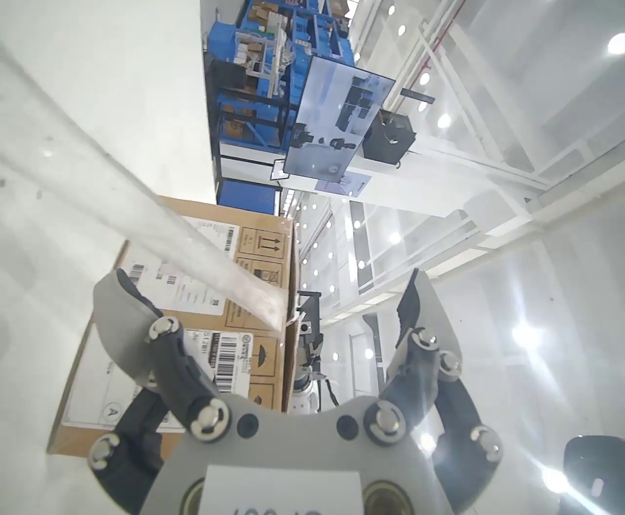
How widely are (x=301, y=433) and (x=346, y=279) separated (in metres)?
6.459

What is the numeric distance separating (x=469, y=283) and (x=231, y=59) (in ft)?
19.375

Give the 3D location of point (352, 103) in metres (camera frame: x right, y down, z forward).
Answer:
(0.548, -1.614, 2.310)

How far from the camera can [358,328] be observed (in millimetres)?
6484

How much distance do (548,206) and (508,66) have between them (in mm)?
2612

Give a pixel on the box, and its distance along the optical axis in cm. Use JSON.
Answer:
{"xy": [259, 254], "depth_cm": 24.7}

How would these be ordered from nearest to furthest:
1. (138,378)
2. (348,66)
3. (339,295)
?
(138,378), (348,66), (339,295)

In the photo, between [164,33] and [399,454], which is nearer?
[399,454]

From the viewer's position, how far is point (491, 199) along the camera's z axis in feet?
13.958

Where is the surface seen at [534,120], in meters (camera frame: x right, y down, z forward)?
(4.093, -2.456, 3.663)

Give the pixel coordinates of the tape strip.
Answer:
(147,214)

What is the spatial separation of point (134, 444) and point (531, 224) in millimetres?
6105

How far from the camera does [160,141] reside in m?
0.266

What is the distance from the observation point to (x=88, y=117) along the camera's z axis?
5.82 inches

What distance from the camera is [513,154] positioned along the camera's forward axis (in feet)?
13.893

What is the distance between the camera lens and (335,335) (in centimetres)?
705.9

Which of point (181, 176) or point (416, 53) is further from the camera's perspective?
point (416, 53)

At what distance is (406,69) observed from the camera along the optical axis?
4.766 metres

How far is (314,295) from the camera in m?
1.172
